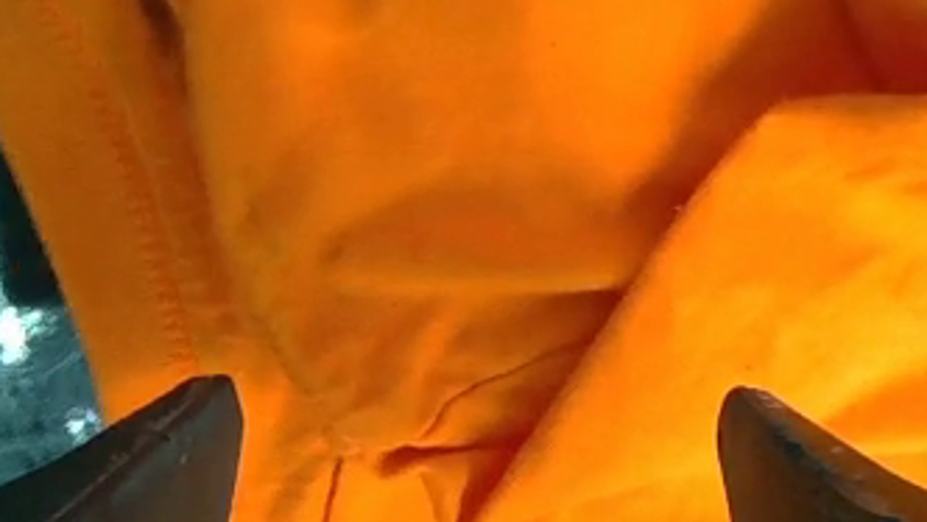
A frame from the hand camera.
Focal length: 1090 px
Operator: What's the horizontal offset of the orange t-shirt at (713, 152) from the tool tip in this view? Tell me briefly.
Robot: From here, 1.4 in right.
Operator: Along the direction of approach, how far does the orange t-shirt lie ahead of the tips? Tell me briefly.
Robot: Something like 1.5 in.
